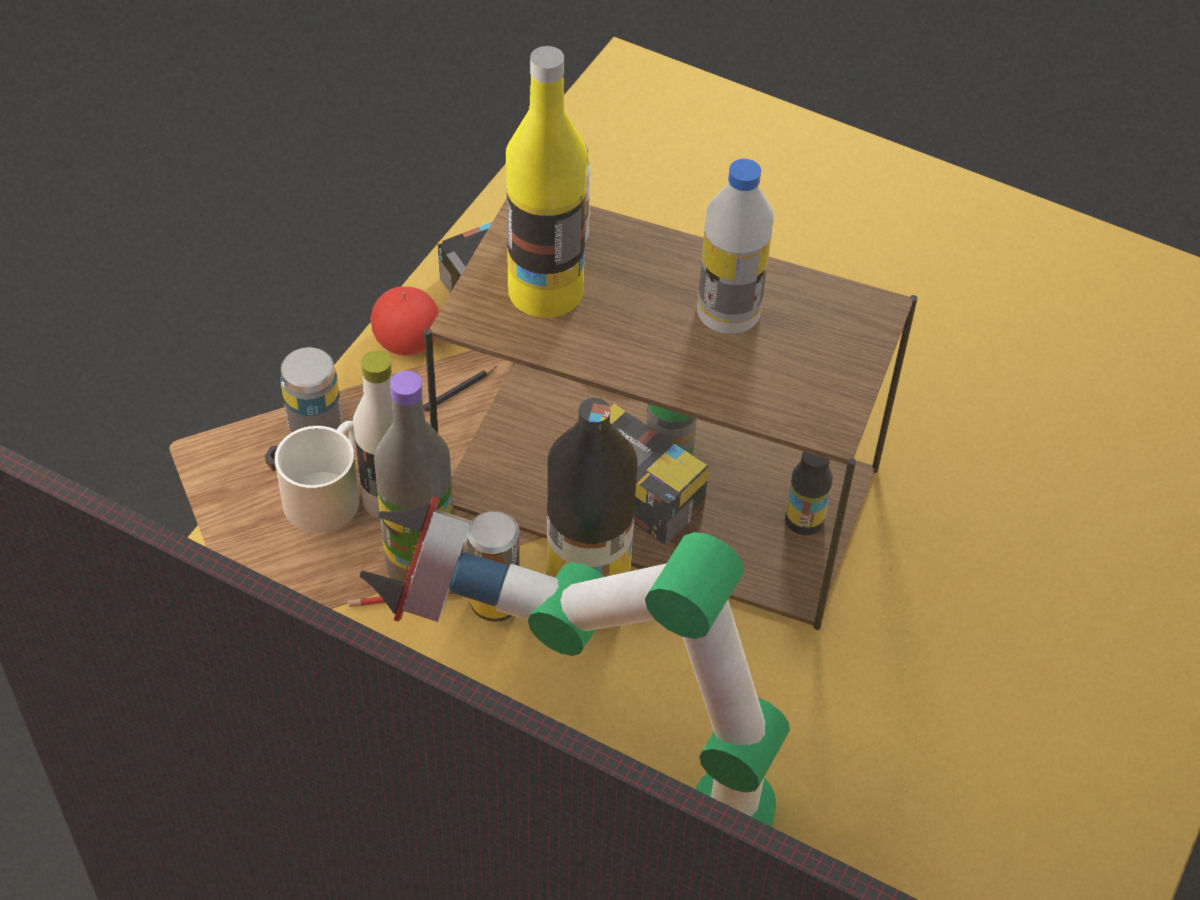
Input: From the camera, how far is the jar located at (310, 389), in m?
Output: 2.10 meters
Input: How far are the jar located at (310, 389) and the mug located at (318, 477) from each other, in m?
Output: 0.10 meters
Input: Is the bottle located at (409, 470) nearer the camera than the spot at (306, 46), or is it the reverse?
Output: the bottle located at (409, 470)
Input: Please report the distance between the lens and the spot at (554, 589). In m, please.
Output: 1.84 meters
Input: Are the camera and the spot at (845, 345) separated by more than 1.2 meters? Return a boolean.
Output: true
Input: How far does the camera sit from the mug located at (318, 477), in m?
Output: 2.13 meters
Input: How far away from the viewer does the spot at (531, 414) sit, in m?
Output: 2.19 meters
